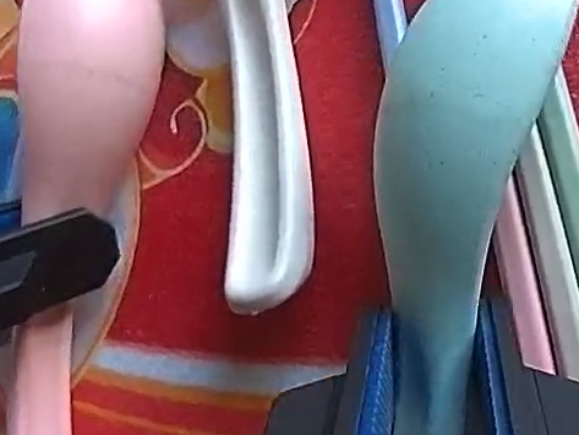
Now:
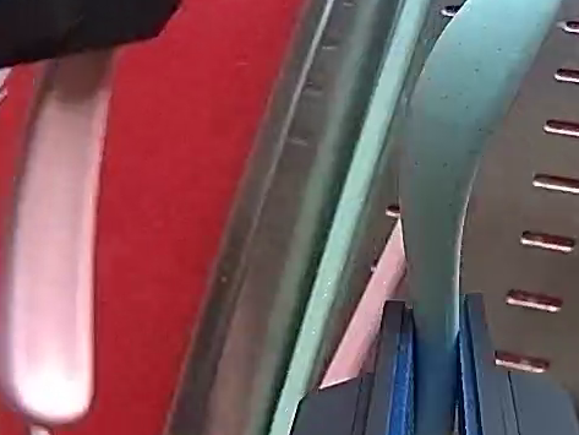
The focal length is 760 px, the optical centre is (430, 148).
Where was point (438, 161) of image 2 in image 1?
moved
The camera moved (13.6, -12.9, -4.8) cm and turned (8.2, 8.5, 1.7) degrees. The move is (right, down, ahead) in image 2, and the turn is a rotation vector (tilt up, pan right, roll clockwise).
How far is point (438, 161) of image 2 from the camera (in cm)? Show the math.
Same point in image 1: it moved, so can't triangulate
Estimated depth ≈ 11.6 cm
